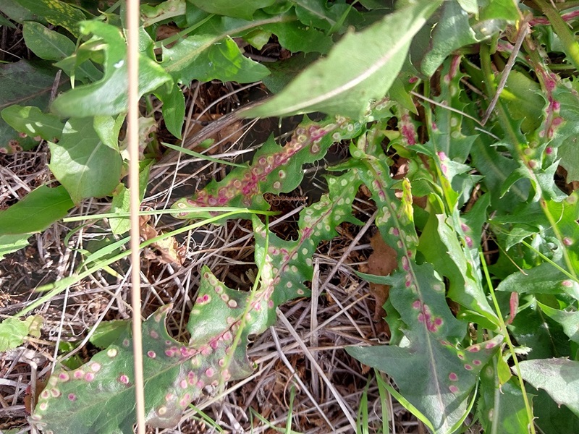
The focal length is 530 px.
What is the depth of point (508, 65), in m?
0.265
